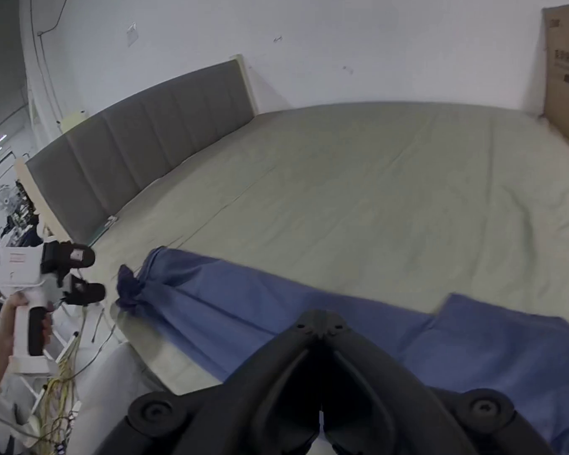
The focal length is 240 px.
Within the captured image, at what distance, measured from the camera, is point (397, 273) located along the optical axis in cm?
27.3

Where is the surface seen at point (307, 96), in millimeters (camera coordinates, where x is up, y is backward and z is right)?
(677, -1105, 102)

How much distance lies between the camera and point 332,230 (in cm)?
36.9

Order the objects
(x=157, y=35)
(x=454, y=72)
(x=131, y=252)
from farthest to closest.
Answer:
(x=157, y=35) → (x=454, y=72) → (x=131, y=252)

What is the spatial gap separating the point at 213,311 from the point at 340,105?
104.8cm

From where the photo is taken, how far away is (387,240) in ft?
1.04

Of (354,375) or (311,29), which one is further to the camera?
(311,29)

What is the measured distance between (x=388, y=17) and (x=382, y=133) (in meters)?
0.61

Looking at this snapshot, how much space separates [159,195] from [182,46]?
48.58 inches

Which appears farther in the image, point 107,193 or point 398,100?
point 398,100

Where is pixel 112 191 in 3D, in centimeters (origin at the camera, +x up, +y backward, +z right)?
(11.6, -72.3, -62.8)

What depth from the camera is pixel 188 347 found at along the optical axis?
27.2 cm

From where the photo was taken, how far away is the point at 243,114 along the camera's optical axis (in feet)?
3.93

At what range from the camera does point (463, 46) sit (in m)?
0.57

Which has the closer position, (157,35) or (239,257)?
(239,257)

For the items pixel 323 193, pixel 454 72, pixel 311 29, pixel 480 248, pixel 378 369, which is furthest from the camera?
pixel 311 29

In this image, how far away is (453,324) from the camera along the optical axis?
0.19 metres

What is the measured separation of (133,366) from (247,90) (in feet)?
4.41

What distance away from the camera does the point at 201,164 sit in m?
0.83

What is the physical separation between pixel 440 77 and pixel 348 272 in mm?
981

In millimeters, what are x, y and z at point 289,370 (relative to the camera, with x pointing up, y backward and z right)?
(-46, -69, 0)

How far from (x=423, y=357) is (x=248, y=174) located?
568 mm

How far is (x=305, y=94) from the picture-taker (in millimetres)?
1103
